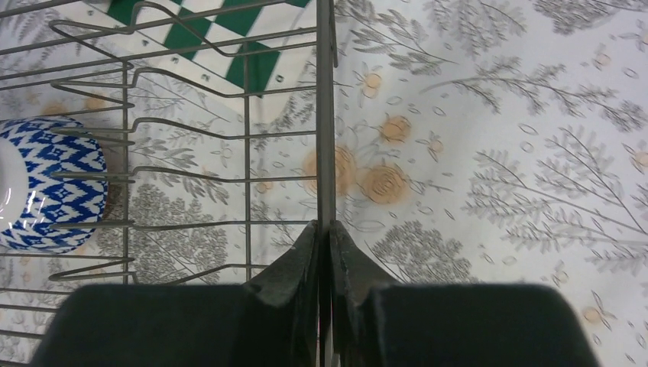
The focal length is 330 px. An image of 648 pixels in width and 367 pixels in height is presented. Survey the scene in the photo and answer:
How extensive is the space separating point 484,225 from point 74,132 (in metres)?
0.307

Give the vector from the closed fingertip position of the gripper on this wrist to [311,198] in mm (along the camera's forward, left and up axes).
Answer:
(94, 11, 10)

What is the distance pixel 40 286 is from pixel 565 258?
17.13 inches

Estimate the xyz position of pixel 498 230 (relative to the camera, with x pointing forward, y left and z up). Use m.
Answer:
(0.210, -0.110, -0.028)

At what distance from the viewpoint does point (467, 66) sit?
21.9 centimetres

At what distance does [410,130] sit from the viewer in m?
0.227

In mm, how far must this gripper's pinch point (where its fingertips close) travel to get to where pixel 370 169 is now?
95

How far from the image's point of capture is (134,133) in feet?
0.946

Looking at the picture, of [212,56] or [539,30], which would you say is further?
[212,56]

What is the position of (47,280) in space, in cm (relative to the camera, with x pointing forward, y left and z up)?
(30.8, 26.4, -8.8)

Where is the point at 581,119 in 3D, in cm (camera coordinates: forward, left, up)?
(20.1, -15.7, 4.2)

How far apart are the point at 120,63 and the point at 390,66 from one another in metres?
0.241

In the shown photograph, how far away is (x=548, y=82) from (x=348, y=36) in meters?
0.137

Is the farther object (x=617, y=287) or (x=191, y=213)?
(x=191, y=213)

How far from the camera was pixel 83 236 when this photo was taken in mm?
254

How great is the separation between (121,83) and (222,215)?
15.8 cm

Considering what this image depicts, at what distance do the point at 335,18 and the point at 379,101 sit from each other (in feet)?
0.236

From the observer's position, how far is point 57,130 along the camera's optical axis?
0.243 meters

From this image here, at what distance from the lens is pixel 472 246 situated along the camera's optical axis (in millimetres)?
214

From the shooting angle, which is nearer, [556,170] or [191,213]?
[556,170]

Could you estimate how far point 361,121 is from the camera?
236 mm

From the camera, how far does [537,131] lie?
207 mm

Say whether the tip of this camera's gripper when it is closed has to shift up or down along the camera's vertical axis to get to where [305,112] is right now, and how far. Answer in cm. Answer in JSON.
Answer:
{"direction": "up", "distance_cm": 7.4}

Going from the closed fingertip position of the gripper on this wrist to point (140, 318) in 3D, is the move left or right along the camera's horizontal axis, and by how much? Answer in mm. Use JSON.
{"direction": "left", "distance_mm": 17}

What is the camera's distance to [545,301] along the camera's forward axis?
0.033 m
